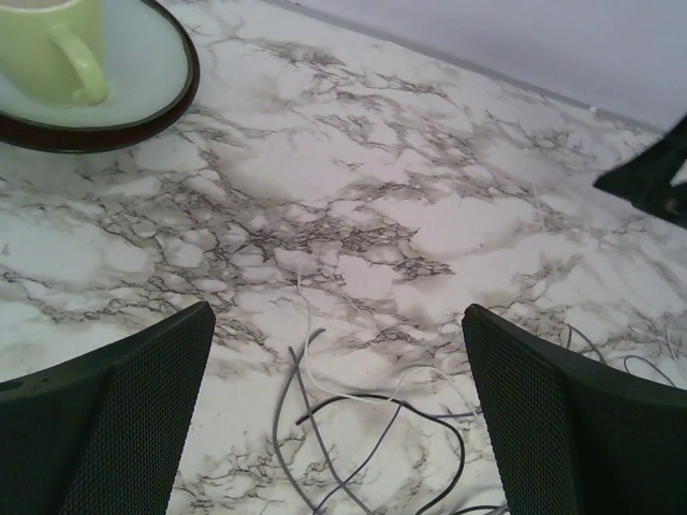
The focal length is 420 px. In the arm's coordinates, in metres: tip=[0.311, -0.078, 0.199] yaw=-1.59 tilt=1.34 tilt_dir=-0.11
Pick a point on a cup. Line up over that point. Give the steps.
Cup: at (50, 38)
Going straight down, the gripper lands at: (240, 388)
Error right in the image ≈ -0.149 m
Error up in the image ≈ 0.181 m
Image right, in the arm's axes = (cos(yaw), sin(yaw)) = (cos(-1.59), sin(-1.59)) = (-0.019, -1.000)
Image up, in the arm's axes = (-sin(yaw), cos(yaw)) = (1.000, -0.019)
Move = error right × image right + error up × image up = -0.149 × (-0.019, -1.000) + 0.181 × (1.000, -0.019) = (0.184, 0.146) m
New position = tip + move = (0.311, -0.078) + (0.184, 0.146) = (0.495, 0.068) m
Length of the move = √(0.184² + 0.146²) = 0.235 m
Lined up to begin with (within 0.02 m)? 0.235 ≥ 0.02, so no
